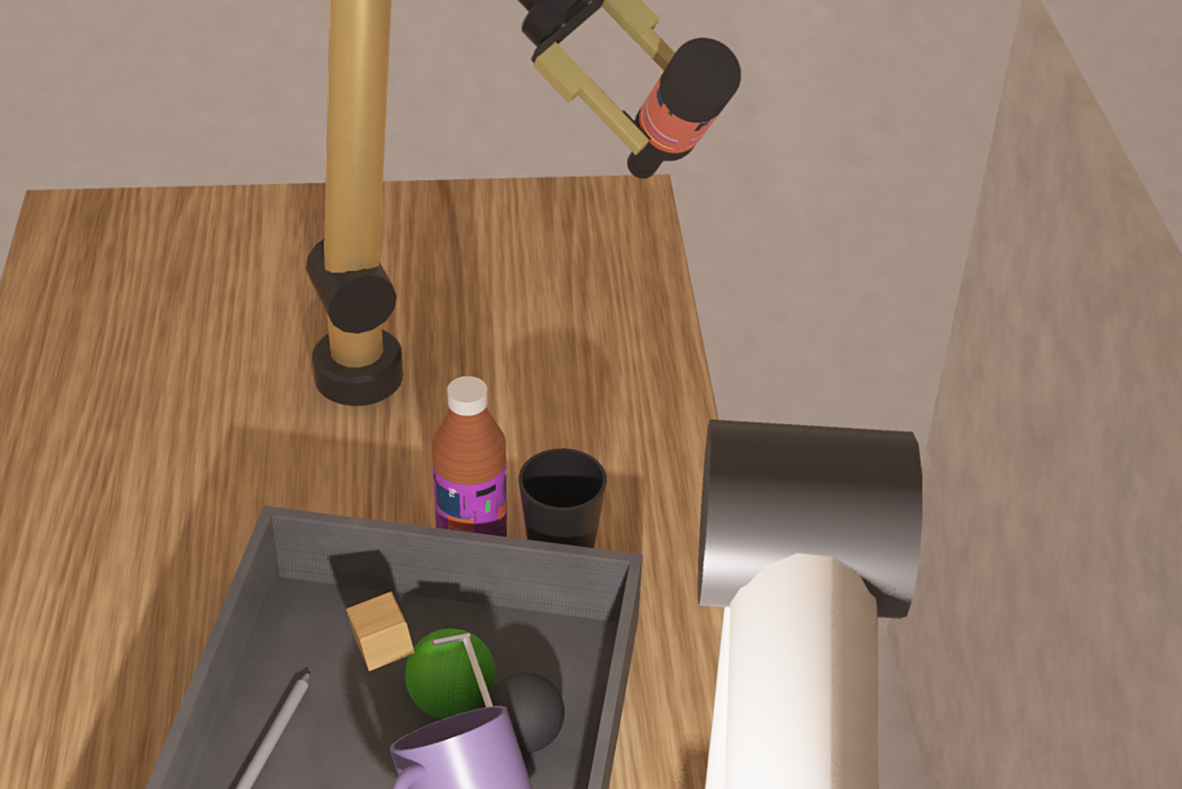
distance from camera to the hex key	125 cm
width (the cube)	4 cm
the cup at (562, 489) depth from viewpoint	139 cm
